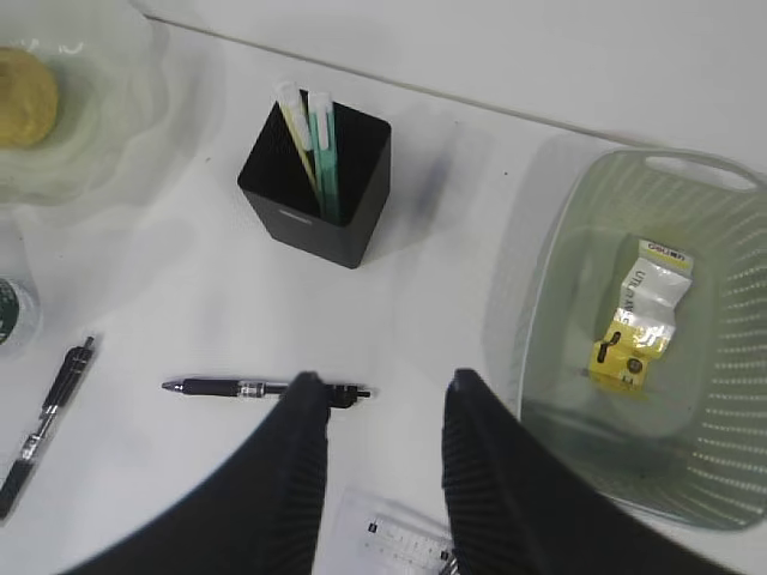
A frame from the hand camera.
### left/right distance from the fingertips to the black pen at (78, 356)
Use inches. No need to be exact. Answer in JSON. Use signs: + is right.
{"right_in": -8}

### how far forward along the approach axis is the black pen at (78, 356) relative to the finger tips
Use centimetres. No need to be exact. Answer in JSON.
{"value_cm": 27}

